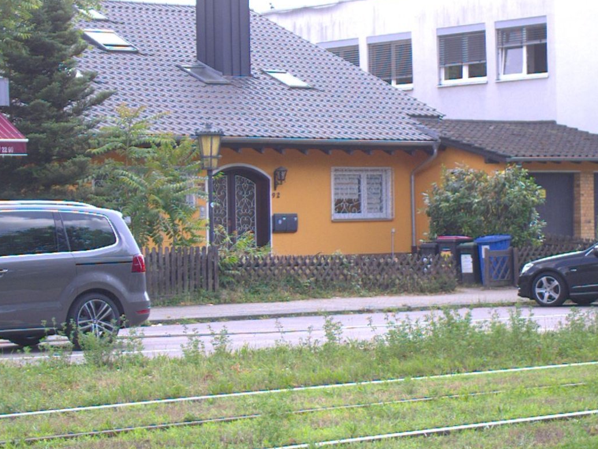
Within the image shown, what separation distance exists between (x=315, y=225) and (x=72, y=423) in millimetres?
33663

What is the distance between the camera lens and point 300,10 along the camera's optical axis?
222 ft

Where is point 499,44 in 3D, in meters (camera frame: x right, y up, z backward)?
(6.11, 5.46, -60.89)

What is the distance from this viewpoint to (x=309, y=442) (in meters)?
12.7

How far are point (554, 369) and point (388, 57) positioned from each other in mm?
46893

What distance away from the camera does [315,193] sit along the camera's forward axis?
47627 millimetres

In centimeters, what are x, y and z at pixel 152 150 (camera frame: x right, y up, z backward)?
(-268, 134, -3609)

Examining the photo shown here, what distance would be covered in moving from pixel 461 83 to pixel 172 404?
47.6 metres

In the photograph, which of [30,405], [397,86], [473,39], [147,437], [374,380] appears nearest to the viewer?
[147,437]

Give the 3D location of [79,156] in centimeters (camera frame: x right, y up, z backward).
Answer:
(-423, 131, -3810)

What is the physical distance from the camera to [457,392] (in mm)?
15433

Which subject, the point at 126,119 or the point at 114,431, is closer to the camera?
the point at 114,431

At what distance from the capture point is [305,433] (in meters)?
13.0

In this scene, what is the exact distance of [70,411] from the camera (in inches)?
591

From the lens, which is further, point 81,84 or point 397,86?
point 397,86

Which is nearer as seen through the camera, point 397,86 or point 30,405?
point 30,405

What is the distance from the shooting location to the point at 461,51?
204 feet

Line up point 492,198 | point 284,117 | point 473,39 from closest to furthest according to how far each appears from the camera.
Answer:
point 492,198 → point 284,117 → point 473,39

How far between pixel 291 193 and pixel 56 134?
11.3 metres

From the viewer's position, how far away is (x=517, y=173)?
42.0 metres

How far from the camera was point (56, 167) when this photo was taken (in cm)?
3738

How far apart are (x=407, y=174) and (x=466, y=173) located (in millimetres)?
6256

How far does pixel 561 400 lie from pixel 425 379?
200 centimetres
